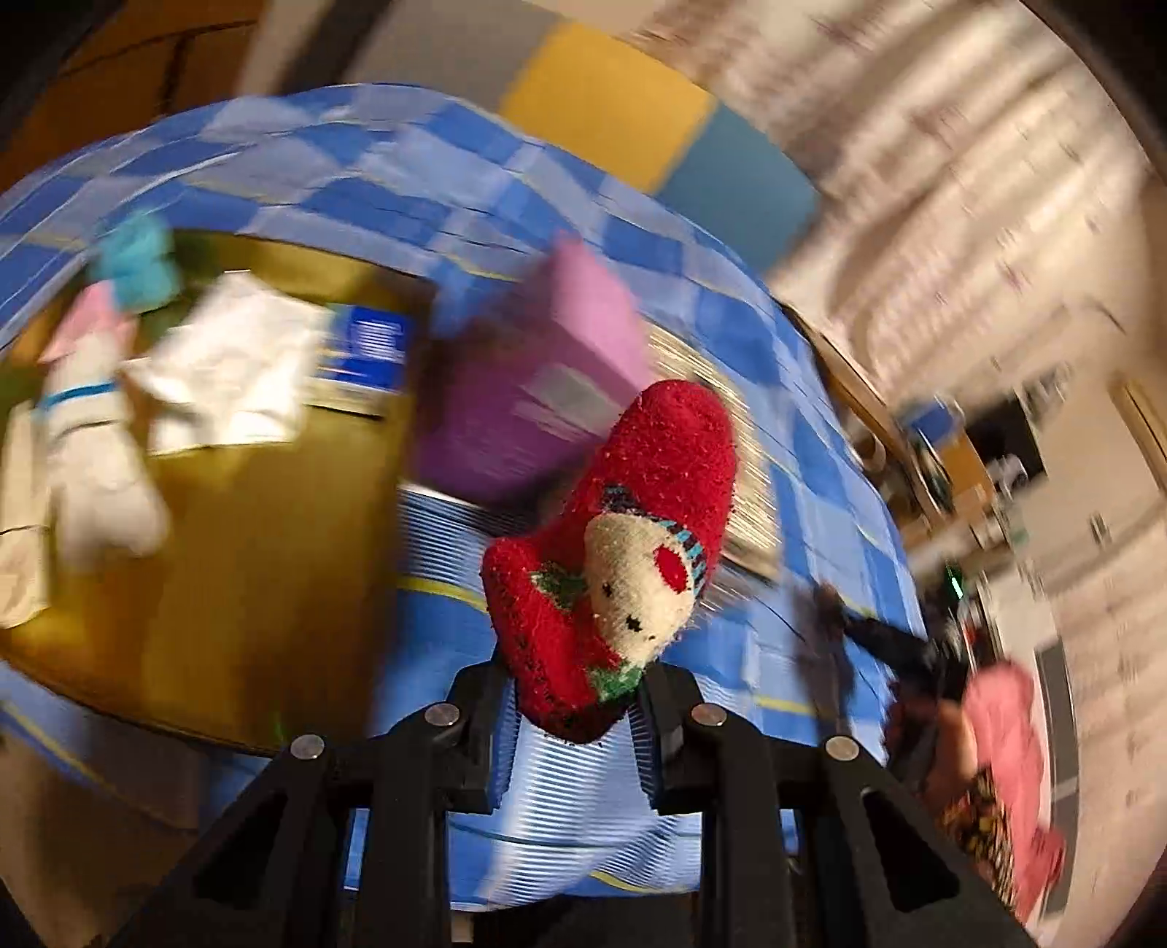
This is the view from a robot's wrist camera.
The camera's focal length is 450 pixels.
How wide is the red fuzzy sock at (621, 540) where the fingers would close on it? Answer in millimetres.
Roughly 36mm.

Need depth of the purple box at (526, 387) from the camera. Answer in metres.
That's 0.180m.

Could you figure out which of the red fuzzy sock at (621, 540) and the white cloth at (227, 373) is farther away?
the white cloth

